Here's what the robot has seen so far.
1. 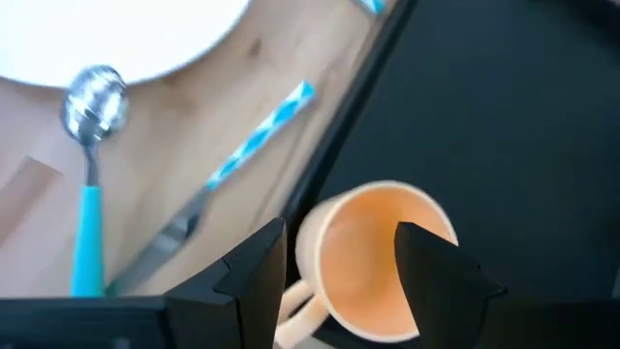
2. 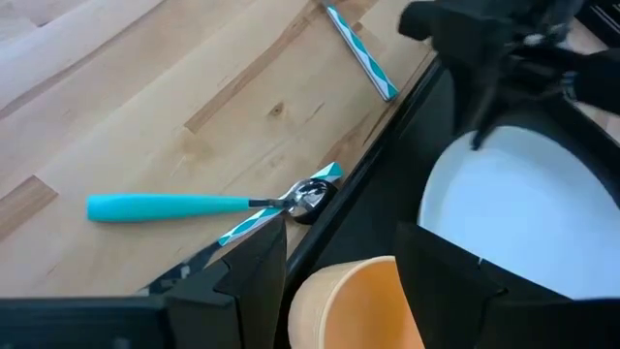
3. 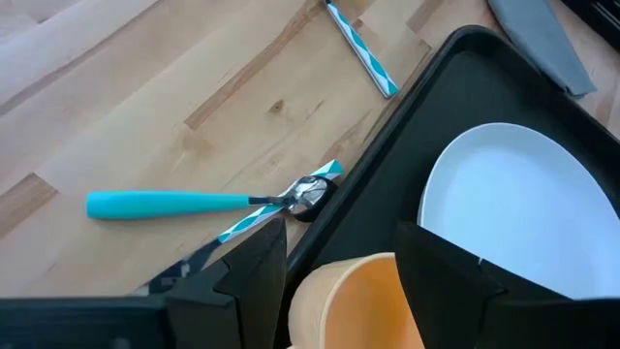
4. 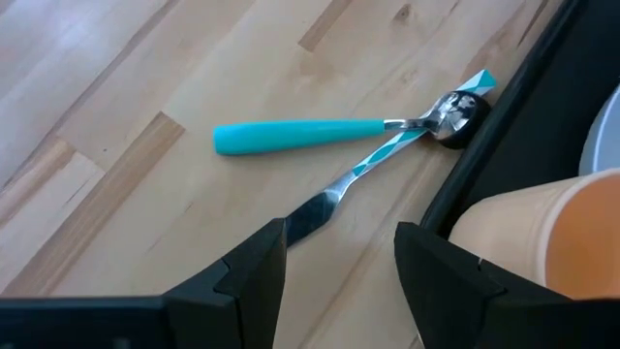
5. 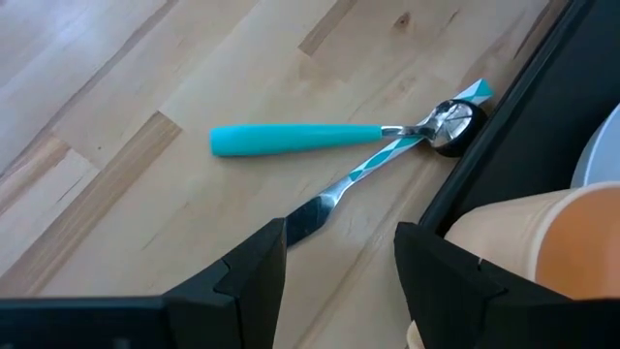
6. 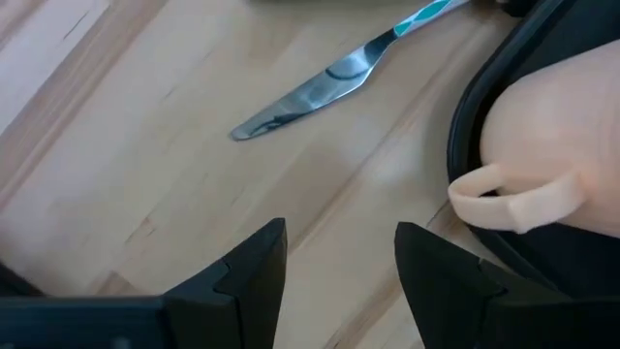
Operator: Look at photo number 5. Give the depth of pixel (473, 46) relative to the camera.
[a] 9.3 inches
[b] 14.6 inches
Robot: a
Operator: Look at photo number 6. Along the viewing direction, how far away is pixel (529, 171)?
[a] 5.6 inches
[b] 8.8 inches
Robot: a
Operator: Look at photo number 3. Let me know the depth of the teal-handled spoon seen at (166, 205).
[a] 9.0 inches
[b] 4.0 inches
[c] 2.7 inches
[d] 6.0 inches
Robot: a
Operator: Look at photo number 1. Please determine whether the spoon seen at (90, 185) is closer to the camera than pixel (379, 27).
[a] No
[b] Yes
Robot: b
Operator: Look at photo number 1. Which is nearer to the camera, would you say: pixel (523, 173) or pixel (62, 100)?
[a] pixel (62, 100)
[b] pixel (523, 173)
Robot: a
